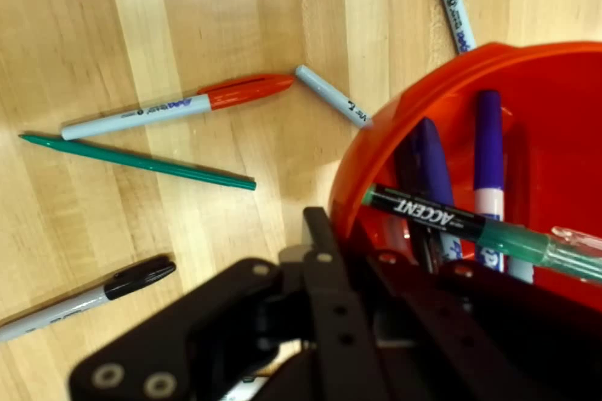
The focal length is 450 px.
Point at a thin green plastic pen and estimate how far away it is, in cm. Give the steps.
Pixel: (138, 161)
Endpoints: (19, 136), (255, 186)
Span in the image = sqrt((255 - 19)^2 + (186 - 136)^2) = 241 px
True span: about 14.8 cm
Depth = focal length * true span / span in the image = 450 * 14.8 / 241 = 27.6 cm
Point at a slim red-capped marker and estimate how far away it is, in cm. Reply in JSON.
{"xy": [178, 110], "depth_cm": 26.8}
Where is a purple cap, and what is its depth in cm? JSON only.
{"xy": [489, 147], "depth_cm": 17.8}
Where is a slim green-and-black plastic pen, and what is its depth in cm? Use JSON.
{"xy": [512, 241], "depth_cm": 15.8}
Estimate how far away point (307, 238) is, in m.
0.151
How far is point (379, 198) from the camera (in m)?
0.161
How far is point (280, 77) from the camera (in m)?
0.272
